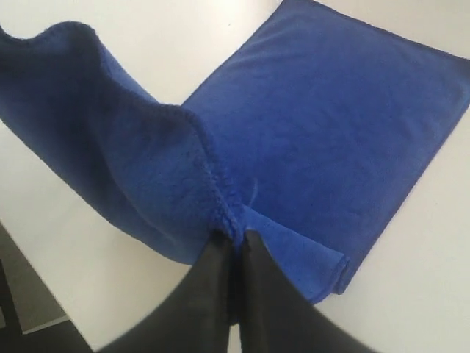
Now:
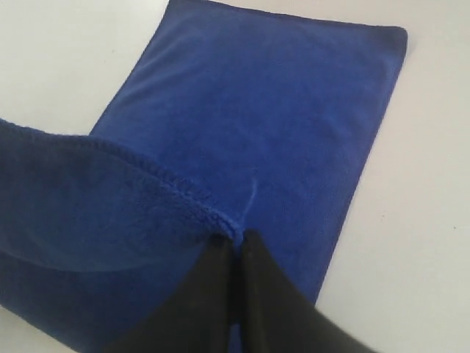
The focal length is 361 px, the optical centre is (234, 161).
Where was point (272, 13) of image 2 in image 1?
[374, 26]
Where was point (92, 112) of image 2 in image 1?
[203, 68]
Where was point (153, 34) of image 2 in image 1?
[267, 19]
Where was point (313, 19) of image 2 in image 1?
[408, 40]
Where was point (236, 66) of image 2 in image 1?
[334, 61]
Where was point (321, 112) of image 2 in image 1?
[401, 113]
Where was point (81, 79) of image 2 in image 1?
[197, 41]
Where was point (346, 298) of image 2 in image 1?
[393, 258]
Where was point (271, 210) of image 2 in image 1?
[343, 178]
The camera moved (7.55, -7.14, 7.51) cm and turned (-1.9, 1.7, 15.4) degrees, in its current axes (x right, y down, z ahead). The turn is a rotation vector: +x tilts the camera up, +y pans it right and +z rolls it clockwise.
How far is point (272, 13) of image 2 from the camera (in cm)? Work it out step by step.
In image 1: (374, 26)
Lens distortion: small
Without the rotation = (374, 26) rotated by (1.9, -1.7, -15.4) degrees = (321, -18)
Disparity in x = 321 - 272 = 49 px
Pixels from centre = 321 - 234 = 87 px
Depth = (focal length * move right - pixels from centre * move ahead) / disparity = (361 * 7.55 - 87 * 7.51) / 49 = (2725.55 - 653.37) / 49 = 2072.18 / 49 = 42.3 cm
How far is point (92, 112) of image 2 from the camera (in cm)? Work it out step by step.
In image 1: (203, 68)
Lens distortion: small
Without the rotation = (203, 68) rotated by (1.9, -1.7, -15.4) degrees = (166, 68)
Disparity in x = 166 - 92 = 74 px
Pixels from centre = 166 - 234 = -68 px
Depth = (focal length * move right - pixels from centre * move ahead) / disparity = (361 * 7.55 - (-68) * 7.51) / 74 = (2725.55 - (-510.68)) / 74 = 3236.23 / 74 = 43.7 cm
